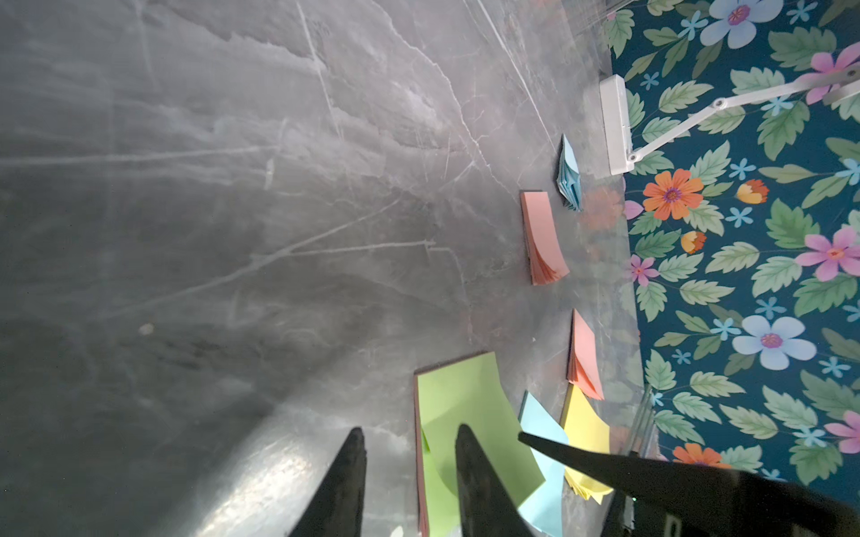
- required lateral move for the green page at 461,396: right
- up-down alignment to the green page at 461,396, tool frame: down 0.056m
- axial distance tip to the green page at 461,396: 0.066m
